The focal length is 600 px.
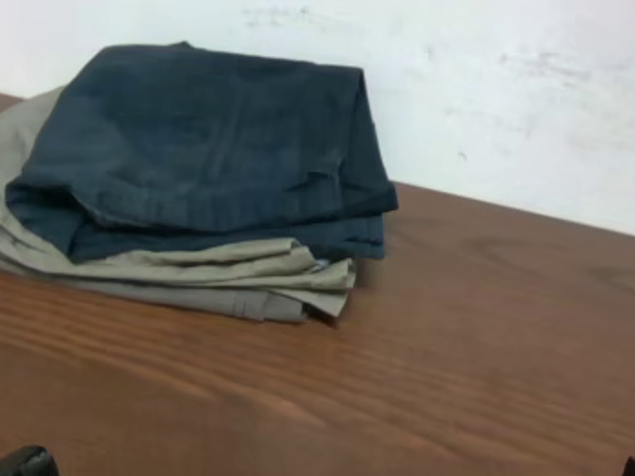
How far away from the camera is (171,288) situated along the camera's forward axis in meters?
0.381

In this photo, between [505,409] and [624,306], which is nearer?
[505,409]

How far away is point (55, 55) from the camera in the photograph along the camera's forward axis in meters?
0.627

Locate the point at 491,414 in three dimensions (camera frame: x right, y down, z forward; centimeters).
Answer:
(10.2, 10.4, 34.0)

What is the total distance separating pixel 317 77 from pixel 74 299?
0.277 m

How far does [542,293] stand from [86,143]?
35.5 cm

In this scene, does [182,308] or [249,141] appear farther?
[249,141]

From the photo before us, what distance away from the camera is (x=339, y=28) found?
1.831 ft

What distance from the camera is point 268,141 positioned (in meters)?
0.454

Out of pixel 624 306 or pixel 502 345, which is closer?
pixel 502 345

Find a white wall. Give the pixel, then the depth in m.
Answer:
[581,46], 0.522 m

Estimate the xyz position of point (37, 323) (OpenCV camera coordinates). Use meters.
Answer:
(-0.165, 0.051, 0.357)

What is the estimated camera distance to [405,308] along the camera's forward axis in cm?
42.2

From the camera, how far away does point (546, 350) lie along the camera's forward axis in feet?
1.319

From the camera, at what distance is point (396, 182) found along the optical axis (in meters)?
0.614

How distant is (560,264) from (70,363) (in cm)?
39.9

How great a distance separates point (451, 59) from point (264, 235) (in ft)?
0.933

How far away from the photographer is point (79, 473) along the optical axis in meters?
0.272
